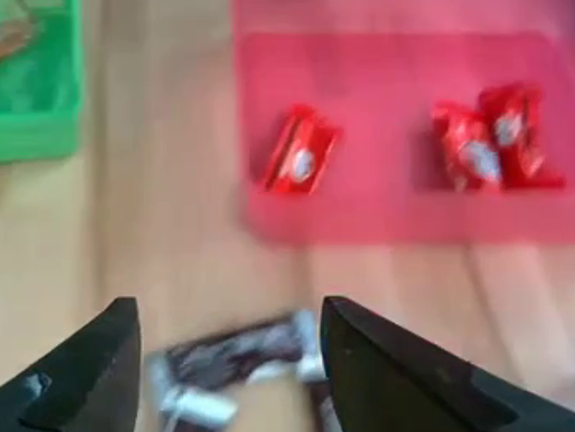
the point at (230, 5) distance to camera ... 40 centimeters.
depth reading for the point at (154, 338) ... 27 centimeters.
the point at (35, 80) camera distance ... 33 centimeters.
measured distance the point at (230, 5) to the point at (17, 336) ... 27 centimeters.
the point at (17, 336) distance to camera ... 26 centimeters.
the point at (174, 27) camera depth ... 38 centimeters.
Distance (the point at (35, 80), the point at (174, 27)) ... 11 centimeters.
